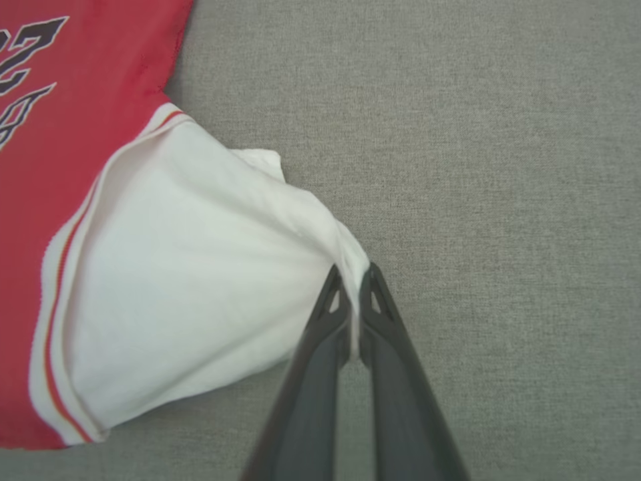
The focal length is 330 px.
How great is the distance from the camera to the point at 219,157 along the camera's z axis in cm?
14.9

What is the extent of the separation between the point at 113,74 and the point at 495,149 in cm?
21.7

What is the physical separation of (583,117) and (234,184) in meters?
0.188

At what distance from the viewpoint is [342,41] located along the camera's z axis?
0.197 meters

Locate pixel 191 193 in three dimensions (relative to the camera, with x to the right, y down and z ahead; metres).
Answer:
(-0.057, -0.021, 0.149)

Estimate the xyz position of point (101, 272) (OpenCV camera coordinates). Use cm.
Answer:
(-9.2, 1.4, 14.2)

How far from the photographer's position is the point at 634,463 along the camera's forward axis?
0.411 ft

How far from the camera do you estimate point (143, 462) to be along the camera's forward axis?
0.498 feet

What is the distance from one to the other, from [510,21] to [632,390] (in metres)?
0.212

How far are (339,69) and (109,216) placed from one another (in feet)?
0.472

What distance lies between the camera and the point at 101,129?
0.173 metres

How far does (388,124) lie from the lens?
0.176m

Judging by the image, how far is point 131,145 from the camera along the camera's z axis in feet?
0.525

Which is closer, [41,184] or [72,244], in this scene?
[72,244]

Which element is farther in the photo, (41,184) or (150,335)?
(41,184)

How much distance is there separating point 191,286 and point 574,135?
205 mm

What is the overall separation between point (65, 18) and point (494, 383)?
1.126 ft

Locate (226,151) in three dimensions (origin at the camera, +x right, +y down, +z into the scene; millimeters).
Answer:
(-43, -41, 151)

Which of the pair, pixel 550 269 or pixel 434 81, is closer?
pixel 550 269

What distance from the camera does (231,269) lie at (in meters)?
0.136

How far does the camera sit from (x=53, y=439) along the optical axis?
138 millimetres
